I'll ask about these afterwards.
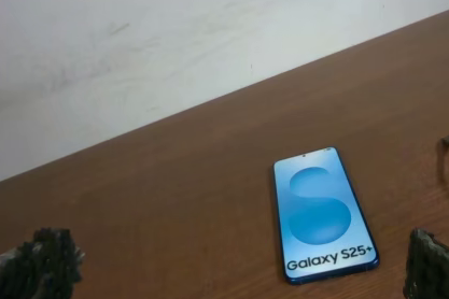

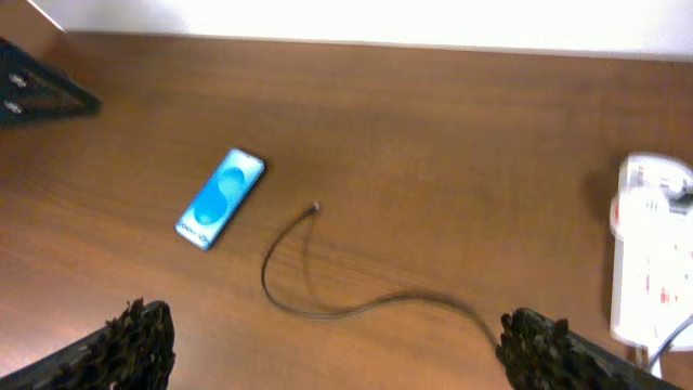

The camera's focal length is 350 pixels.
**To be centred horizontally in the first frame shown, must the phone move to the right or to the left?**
Left

